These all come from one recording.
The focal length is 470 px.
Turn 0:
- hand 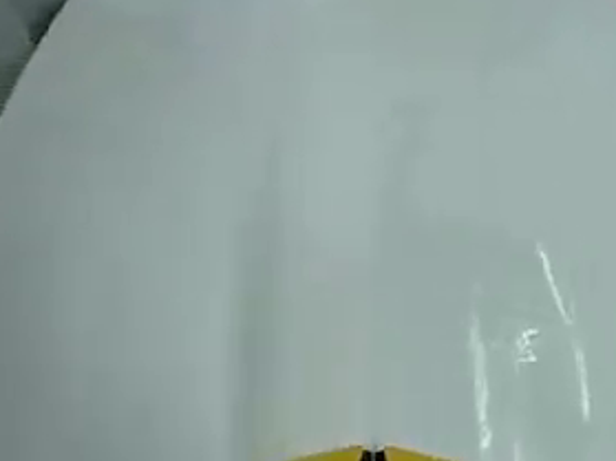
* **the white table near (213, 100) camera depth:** 29.7 cm
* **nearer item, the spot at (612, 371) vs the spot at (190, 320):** the spot at (190, 320)
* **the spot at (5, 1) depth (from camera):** 27.2 cm
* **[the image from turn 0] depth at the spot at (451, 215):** 29.3 cm
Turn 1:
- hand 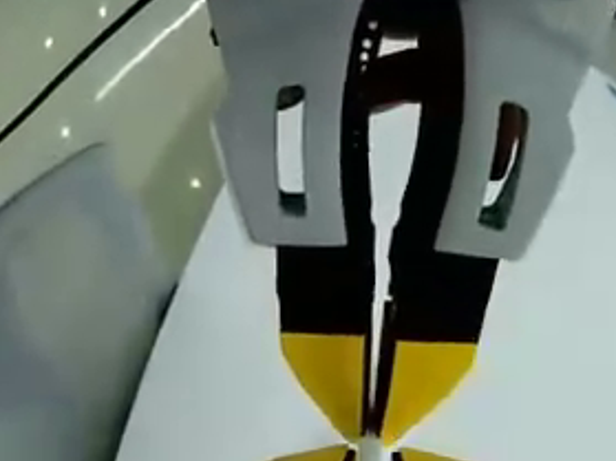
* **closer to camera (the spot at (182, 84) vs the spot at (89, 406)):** the spot at (89, 406)
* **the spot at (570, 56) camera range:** 7.2 cm
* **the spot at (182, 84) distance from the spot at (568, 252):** 210.3 cm
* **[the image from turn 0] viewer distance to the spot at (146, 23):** 32.7 cm
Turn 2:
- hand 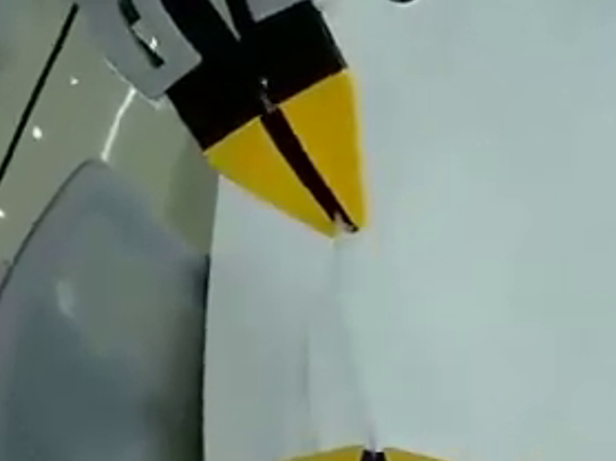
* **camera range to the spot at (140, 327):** 38.7 cm
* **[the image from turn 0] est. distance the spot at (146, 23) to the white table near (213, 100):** 10.6 cm
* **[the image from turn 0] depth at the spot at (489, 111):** 37.6 cm
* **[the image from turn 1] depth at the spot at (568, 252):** 65.4 cm
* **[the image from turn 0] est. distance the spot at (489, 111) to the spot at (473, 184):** 10.1 cm
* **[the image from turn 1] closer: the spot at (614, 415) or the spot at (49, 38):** the spot at (614, 415)
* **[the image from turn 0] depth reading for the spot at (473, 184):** 31.6 cm
